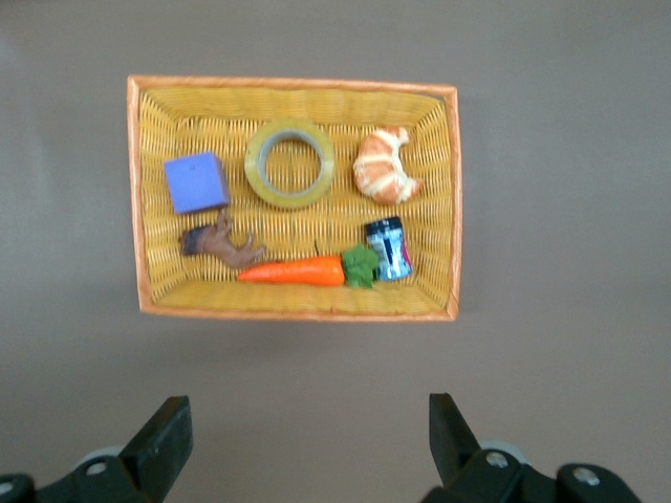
Q1. Which side of the frame, left or right, would you cut away to lose the purple cube at 196,177 while keeping the croissant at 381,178? Format: JSON
A1. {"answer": "left"}

Q2. If I put my fingers on the right side of the croissant, from the camera's view, are they between the croissant and the purple cube at 196,177? Format: JSON
A2. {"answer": "no"}

Q3. If only the tape can be moved, which way, right or left, should it go in the camera image to line up with the gripper? Format: JSON
A3. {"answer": "right"}

Q4. Gripper yanks the tape sideways, camera view: which way does it go, left or right? Format: JSON
A4. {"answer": "right"}

